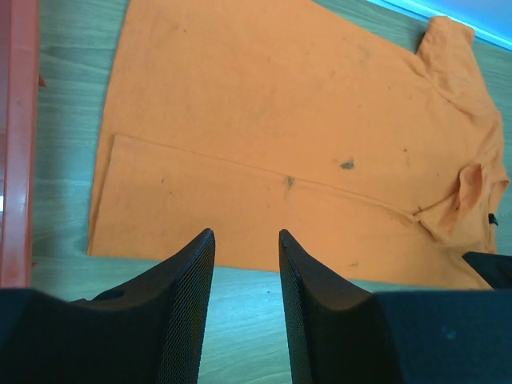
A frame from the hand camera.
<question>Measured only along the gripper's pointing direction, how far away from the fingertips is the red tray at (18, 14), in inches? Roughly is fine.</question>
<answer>Looks like 5 inches.</answer>
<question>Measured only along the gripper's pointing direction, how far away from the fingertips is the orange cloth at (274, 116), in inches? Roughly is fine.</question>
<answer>Looks like 8 inches.</answer>
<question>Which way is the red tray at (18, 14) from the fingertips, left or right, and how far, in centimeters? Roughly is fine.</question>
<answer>Approximately 14 centimeters left.</answer>
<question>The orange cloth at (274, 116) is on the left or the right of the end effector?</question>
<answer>That's right.</answer>
